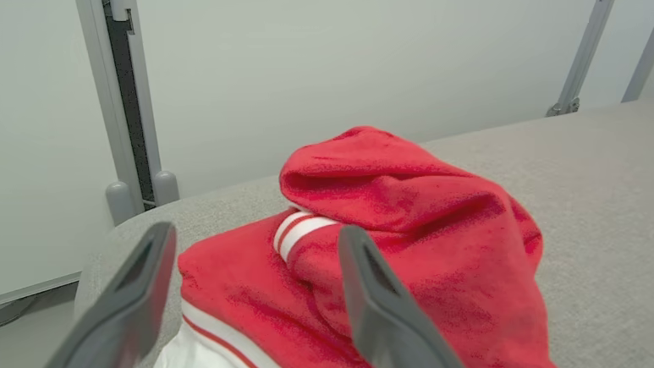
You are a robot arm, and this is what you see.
**Camera-to-surface at (426, 129) range? Roughly is fine. Say it as you would aloud.**
ninety-eight centimetres

**which one closer to camera, the surface at (342, 193) or the surface at (508, 218)?**
the surface at (508, 218)

**Compute the depth of the surface at (168, 101) in camera coordinates. Roughly is fine. Say it as you would aloud.**
sixty-three centimetres

